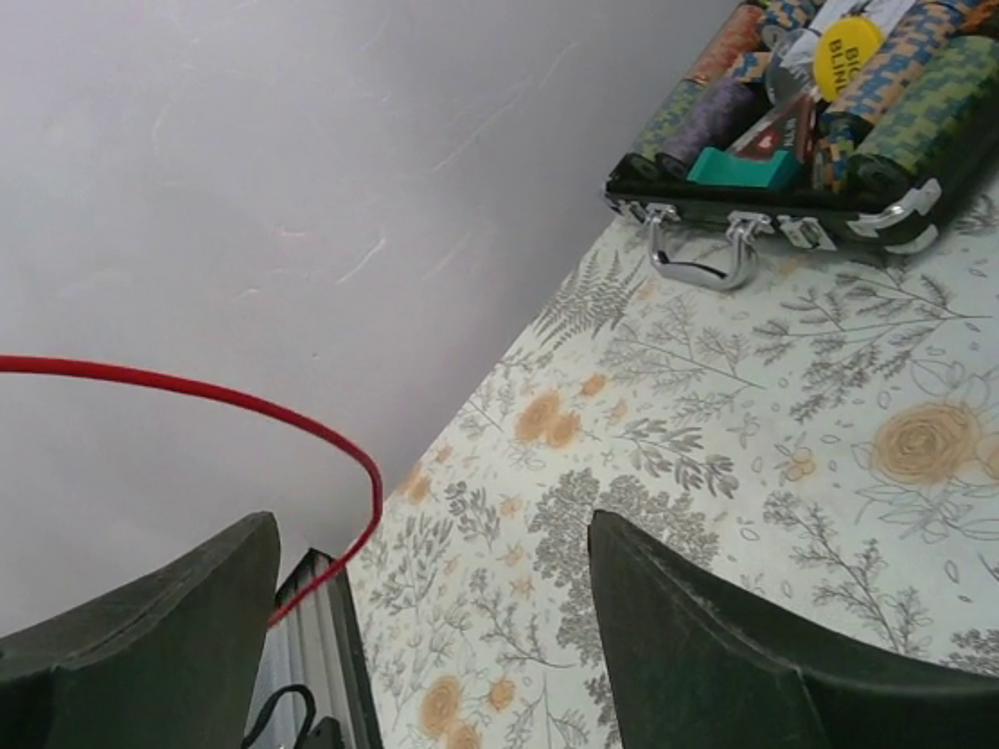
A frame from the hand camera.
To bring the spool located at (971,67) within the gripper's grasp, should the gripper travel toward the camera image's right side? Yes
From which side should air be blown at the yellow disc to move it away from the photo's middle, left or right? Left
